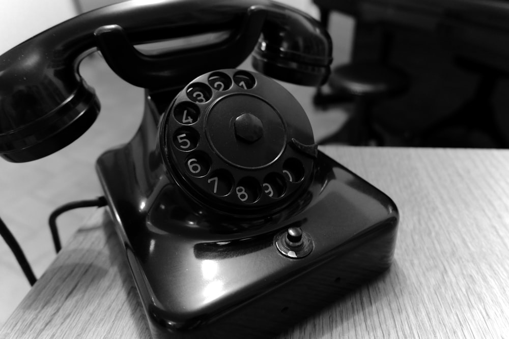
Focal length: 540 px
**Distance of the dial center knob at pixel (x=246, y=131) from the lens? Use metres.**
0.286 m

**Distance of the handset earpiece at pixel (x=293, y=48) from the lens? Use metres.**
0.354 m

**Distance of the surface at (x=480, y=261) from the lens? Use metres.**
0.308 m

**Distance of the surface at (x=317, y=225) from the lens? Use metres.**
0.286 m

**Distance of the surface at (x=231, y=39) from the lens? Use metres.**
0.337 m

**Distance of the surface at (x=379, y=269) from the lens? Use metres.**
0.299 m

